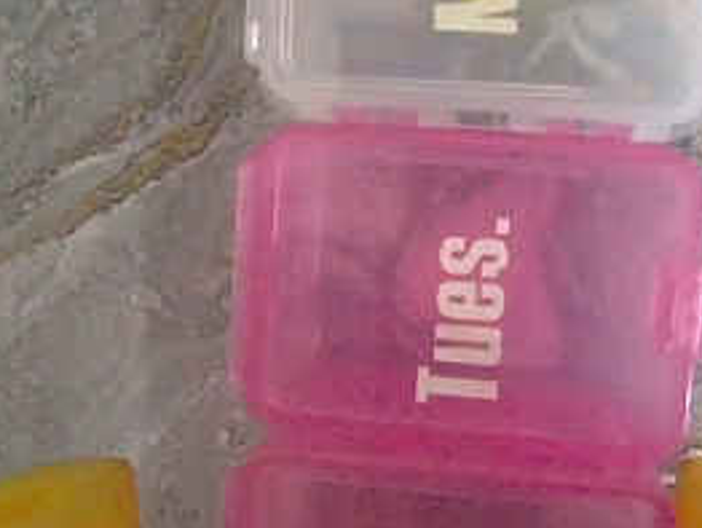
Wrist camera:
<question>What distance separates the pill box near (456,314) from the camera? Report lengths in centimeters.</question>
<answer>9 cm</answer>
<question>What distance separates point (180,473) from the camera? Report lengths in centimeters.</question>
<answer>12 cm</answer>
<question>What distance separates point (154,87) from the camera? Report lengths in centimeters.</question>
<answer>11 cm</answer>
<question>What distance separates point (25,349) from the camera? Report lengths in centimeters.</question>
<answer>12 cm</answer>
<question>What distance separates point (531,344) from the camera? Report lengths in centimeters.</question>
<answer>9 cm</answer>
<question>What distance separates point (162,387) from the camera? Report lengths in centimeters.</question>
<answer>12 cm</answer>
